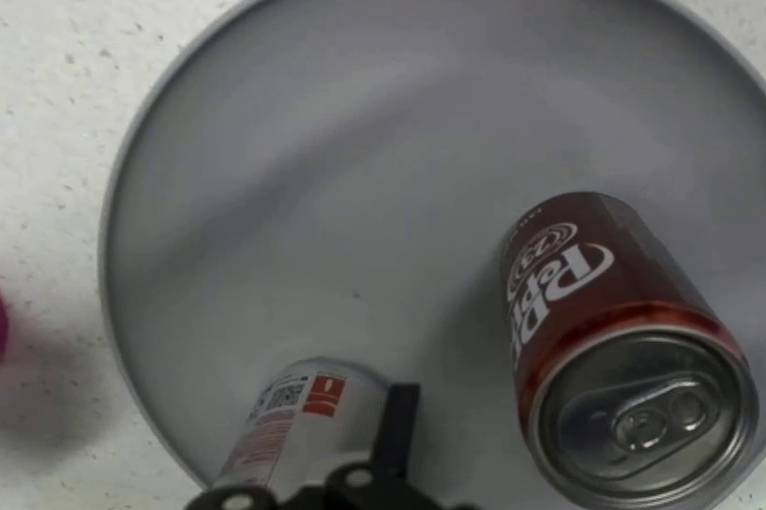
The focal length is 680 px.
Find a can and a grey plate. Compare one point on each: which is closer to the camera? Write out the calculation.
Can: at (632, 371), depth: about 15.4 cm
Grey plate: at (361, 127), depth: about 23.1 cm
Compare the depths: 15.4 < 23.1
Closer: can
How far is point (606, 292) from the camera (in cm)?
16.1
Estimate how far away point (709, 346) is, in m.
0.151
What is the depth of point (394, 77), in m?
0.223
